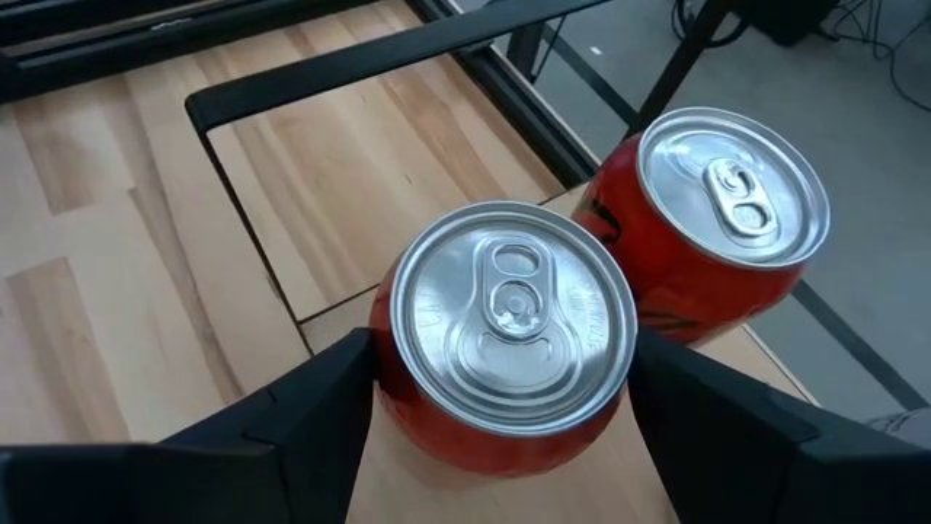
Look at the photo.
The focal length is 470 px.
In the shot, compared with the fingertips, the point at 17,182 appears higher.
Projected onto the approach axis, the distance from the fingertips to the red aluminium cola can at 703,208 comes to 2.4 centimetres.
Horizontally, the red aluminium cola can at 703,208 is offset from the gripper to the right.
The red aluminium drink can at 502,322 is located 1.2 centimetres from the end effector's fingertips.
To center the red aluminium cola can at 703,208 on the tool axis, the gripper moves 5.2 centimetres to the right and 2.6 centimetres up.
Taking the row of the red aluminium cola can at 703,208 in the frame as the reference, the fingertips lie below it.
